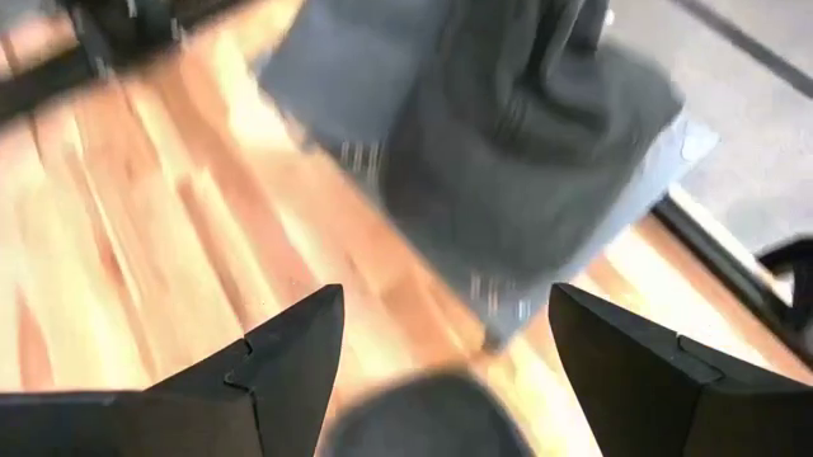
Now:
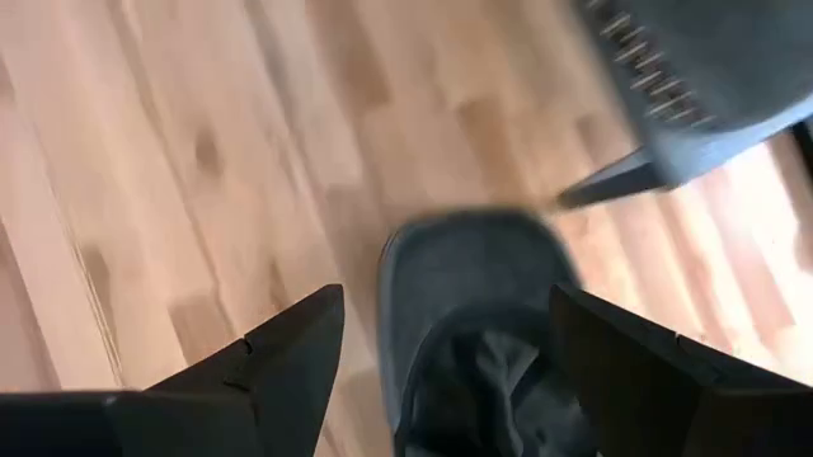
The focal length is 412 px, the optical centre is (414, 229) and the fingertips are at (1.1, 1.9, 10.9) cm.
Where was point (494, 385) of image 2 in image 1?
out of view
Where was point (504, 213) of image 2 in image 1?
[438, 376]
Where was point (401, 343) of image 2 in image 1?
out of view
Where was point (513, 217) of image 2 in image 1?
[447, 379]
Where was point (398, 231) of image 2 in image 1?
[343, 418]
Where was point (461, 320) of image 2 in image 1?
out of view
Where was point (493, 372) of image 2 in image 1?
out of view
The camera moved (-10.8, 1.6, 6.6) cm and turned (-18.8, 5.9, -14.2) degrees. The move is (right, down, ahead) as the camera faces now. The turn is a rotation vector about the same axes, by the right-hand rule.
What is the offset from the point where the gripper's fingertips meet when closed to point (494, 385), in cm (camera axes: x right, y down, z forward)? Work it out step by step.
In image 1: out of view, so can't triangulate
Estimated depth ~ 29.5 cm
Right of the camera = (x - centre x) * depth / focal length = (494 - 414) * 29.5 / 412 = 5.7 cm
Down from the camera = (y - centre y) * depth / focal length = (385 - 229) * 29.5 / 412 = 11.2 cm
Offset = (right, down, depth) - fingertips = (5.7, 11.2, 29.5) - (1.1, 1.9, 10.9) = (4.6, 9.3, 18.6) cm
Would the fingertips close on that exact spot? no
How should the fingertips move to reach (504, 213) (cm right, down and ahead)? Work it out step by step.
In image 1: (438, 376)
Lens distortion: small
Without the rotation = (438, 376) rotated by (18.8, -5.9, 14.2) degrees = (377, 233)
Parallax in x = 377 - 504 = -127 px
Pixels from centre = 377 - 414 = -37 px
Depth = (focal length * move right - pixels from centre * move ahead) / parallax = (412 * (-10.8) - (-37) * 6.6) / (-127) = (-4449.6 - (-244.2)) / (-127) = -4205.4 / (-127) = 33.1 cm
Right of the camera = (x - centre x) * depth / focal length = (504 - 414) * 33.1 / 412 = 7.2 cm
Down from the camera = (y - centre y) * depth / focal length = (213 - 229) * 33.1 / 412 = -1.3 cm
Offset = (right, down, depth) - fingertips = (7.2, -1.3, 33.1) - (1.1, 1.9, 10.9) = (6.1, -3.2, 22.2) cm
Would the fingertips close on that exact spot? no
